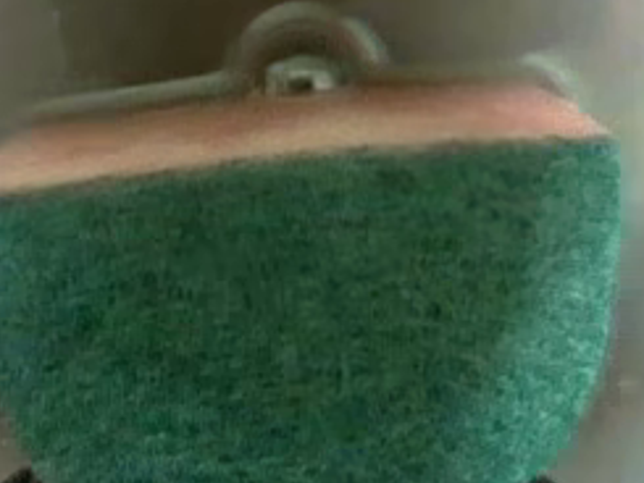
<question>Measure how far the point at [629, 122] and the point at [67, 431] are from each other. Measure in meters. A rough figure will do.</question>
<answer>0.07 meters.</answer>
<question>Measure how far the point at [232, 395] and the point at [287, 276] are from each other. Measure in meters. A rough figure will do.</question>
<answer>0.01 meters.</answer>
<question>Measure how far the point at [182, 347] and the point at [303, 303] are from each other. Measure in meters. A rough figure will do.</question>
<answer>0.01 meters.</answer>
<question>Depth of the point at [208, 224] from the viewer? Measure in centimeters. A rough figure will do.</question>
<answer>7 centimeters.</answer>
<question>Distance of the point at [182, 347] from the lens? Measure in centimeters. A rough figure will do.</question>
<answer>7 centimeters.</answer>
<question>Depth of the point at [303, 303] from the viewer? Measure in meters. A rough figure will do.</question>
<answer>0.07 meters.</answer>
